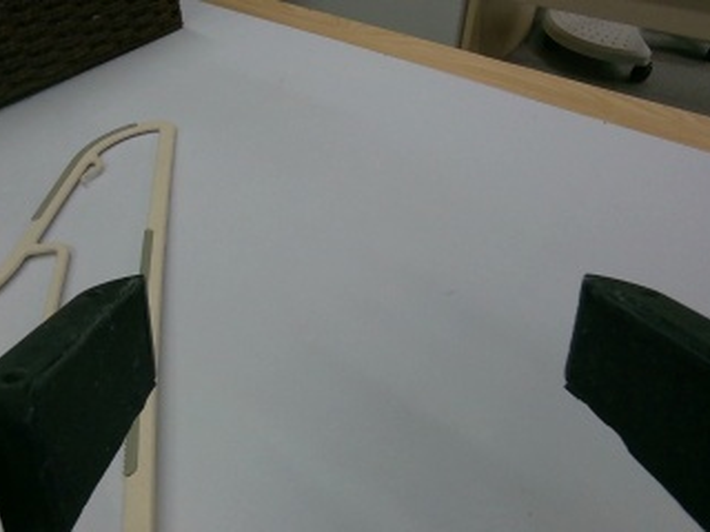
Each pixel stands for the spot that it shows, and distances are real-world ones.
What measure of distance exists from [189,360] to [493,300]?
158 millimetres

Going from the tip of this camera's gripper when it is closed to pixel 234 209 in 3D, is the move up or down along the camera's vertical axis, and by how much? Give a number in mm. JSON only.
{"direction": "up", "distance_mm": 43}

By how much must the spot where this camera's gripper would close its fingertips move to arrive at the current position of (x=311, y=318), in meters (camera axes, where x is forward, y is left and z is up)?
(0.135, 0.022, -0.020)

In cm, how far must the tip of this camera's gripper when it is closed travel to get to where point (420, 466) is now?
11.7

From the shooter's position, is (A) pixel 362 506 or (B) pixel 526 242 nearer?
(A) pixel 362 506

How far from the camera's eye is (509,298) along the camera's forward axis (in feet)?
0.85

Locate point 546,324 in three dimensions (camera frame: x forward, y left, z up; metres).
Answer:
(0.249, -0.095, -0.029)

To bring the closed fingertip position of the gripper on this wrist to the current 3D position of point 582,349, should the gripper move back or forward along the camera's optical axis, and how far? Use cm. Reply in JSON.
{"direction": "back", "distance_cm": 1.8}

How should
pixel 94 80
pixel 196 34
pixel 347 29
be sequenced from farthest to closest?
pixel 347 29 → pixel 196 34 → pixel 94 80

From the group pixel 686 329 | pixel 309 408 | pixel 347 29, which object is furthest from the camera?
pixel 347 29

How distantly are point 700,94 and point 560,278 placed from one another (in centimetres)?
173.0

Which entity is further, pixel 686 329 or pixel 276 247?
pixel 276 247

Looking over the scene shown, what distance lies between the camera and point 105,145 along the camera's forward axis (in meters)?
0.35

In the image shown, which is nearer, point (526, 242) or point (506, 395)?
point (506, 395)

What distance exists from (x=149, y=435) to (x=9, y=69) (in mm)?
356

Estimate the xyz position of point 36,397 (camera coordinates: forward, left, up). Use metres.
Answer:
(0.058, 0.041, -0.017)

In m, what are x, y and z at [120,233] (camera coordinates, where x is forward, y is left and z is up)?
(0.287, 0.145, 0.020)

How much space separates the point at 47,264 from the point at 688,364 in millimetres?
300

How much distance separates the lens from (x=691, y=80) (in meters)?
1.65

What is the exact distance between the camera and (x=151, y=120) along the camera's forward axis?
376mm

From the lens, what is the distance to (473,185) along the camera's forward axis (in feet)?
1.06

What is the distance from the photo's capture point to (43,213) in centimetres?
29.2

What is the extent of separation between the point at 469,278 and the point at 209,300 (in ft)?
0.46

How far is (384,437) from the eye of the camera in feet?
0.68

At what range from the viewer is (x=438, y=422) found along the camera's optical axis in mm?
212

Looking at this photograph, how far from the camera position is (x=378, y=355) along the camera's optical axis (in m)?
0.23

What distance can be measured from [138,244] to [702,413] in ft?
0.91
